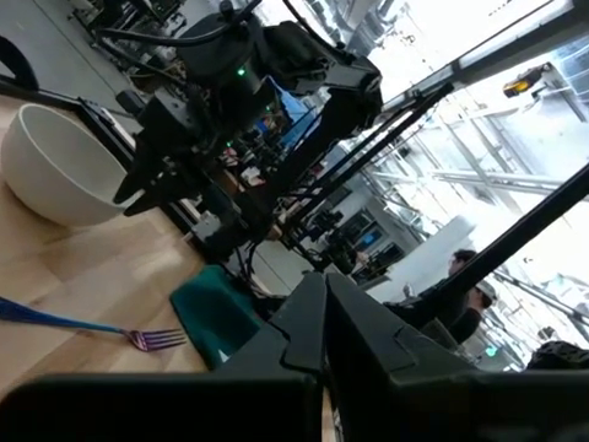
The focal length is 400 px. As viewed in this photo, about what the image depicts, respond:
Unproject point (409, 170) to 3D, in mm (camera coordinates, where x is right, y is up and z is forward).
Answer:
(1407, 625, 4883)

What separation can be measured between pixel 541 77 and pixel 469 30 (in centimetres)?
70.1

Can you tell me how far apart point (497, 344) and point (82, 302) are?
4.912 m

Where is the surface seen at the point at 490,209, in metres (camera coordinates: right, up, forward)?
(2.224, 0.132, 4.501)

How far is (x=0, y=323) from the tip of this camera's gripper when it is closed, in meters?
0.310

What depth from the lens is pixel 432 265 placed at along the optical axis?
4.239 metres

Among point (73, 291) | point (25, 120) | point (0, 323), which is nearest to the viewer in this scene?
point (0, 323)

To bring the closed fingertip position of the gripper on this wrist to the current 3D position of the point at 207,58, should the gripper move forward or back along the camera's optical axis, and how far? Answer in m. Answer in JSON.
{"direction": "forward", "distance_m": 0.269}

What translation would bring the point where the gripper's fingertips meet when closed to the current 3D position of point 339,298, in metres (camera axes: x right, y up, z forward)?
(0.000, 0.003, -0.023)

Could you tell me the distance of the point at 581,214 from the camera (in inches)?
143.23

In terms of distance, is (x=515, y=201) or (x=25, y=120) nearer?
(x=25, y=120)

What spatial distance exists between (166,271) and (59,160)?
0.206m

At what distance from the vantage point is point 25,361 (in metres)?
0.296

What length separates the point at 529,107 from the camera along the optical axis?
3424mm

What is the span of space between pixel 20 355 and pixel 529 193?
4.545 meters

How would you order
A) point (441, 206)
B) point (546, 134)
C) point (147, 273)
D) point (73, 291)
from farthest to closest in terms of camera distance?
point (441, 206) → point (546, 134) → point (147, 273) → point (73, 291)

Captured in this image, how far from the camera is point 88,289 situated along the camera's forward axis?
1.355 feet

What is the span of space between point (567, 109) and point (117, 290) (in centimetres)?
370.3

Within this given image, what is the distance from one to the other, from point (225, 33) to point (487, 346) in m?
4.887

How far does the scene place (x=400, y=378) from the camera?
0.185 feet

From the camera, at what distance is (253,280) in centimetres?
81.8

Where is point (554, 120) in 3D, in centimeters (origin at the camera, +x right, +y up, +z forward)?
(218.1, 84.1, 331.6)

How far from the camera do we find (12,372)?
0.930 ft

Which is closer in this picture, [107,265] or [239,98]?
[239,98]

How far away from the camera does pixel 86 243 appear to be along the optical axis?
470mm

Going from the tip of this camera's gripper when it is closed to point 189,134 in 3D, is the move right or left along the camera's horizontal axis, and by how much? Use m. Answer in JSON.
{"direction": "left", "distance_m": 0.114}

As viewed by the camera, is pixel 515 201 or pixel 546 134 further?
pixel 515 201
